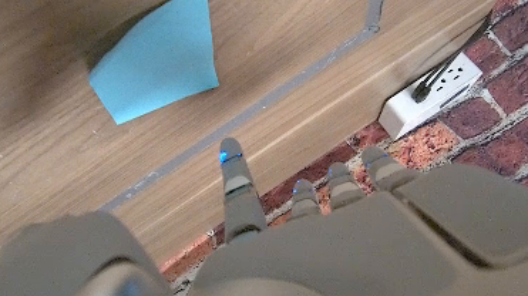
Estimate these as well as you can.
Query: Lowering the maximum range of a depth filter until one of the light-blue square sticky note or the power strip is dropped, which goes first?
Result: The power strip
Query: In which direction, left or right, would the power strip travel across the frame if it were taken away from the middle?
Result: Right
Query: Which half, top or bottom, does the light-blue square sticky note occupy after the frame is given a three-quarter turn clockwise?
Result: Bottom
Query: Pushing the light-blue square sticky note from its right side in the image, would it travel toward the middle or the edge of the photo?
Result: The edge
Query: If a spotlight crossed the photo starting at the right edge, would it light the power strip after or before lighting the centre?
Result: Before
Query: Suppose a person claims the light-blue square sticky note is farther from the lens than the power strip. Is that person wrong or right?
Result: Wrong
